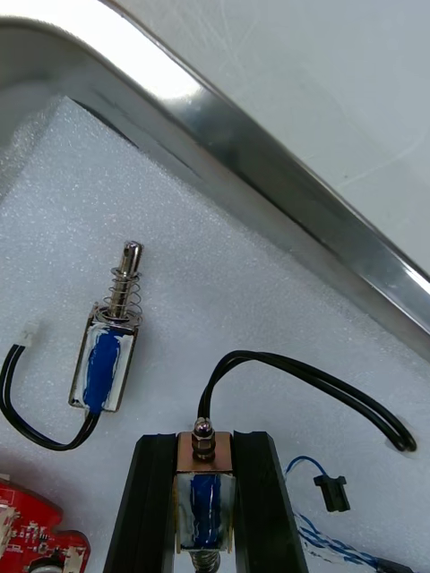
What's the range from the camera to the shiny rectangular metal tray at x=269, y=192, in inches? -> 3.4 in
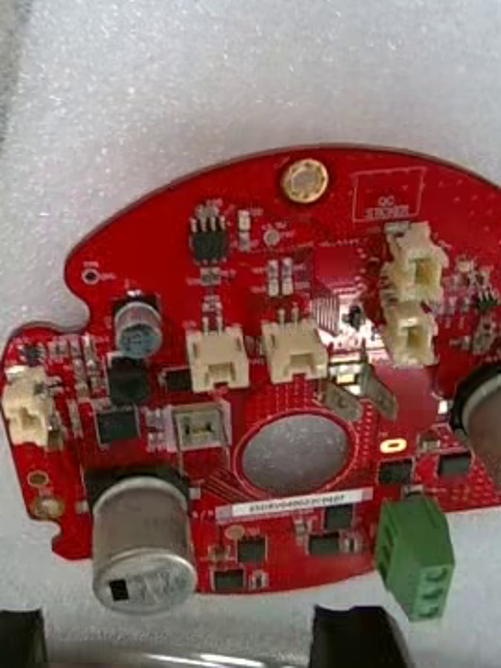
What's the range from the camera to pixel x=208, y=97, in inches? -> 4.1 in
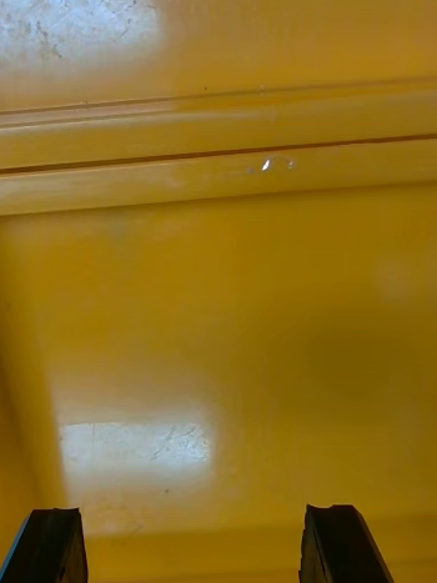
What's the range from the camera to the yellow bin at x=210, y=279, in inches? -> 10.2 in
